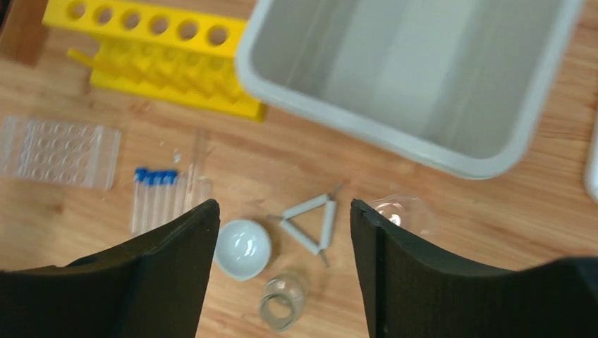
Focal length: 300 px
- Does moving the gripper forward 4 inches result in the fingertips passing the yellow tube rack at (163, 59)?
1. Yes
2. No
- 2
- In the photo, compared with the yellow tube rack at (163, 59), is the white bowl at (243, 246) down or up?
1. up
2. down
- 2
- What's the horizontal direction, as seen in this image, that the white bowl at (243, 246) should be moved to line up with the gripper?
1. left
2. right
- 2
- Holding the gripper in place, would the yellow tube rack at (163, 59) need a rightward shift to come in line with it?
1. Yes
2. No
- 1
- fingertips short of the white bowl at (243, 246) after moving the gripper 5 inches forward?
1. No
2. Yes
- 1
